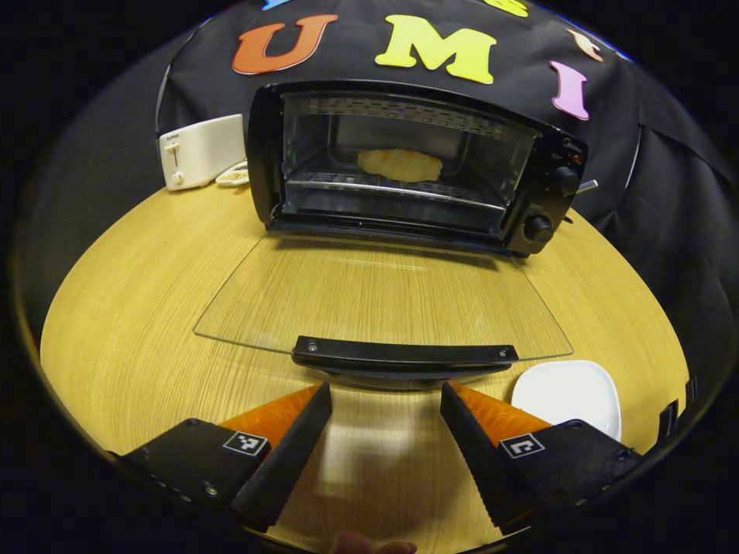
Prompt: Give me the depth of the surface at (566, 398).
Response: 12.3 centimetres

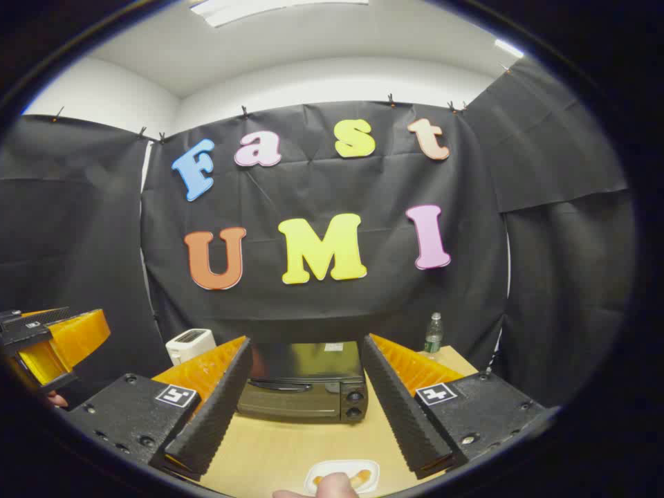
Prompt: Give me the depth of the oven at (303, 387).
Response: 36.4 centimetres

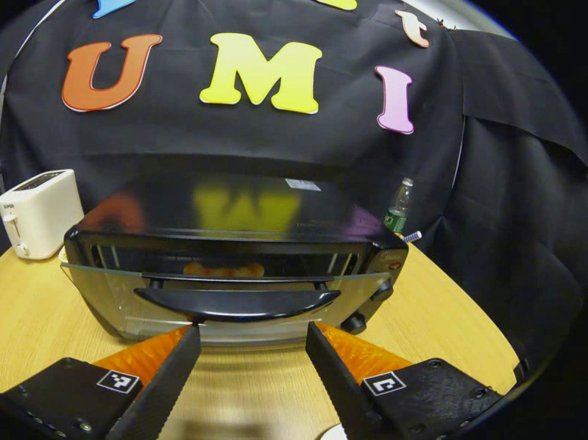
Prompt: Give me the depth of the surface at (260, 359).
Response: 23.6 centimetres

